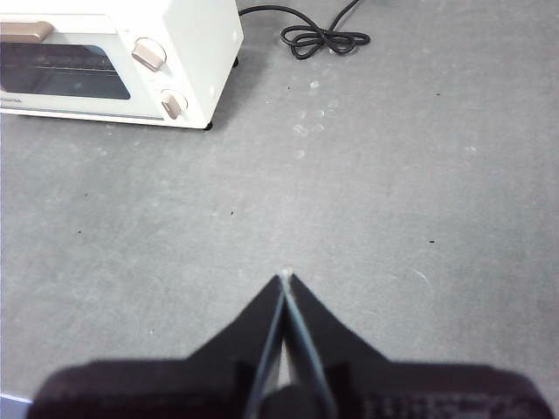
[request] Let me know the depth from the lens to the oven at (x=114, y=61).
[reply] Approx. 0.483 meters.
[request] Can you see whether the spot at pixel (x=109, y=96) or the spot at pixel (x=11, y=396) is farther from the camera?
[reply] The spot at pixel (x=109, y=96).
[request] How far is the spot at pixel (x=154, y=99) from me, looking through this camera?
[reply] Approx. 0.517 meters.
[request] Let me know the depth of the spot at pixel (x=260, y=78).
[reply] Approx. 0.644 meters.
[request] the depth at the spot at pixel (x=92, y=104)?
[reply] Approx. 0.574 meters.
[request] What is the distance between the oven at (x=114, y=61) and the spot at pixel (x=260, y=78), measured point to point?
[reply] Approx. 0.234 meters.
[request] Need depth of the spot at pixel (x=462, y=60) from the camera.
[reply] Approx. 0.612 meters.
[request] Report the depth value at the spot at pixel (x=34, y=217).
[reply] Approx. 0.544 meters.
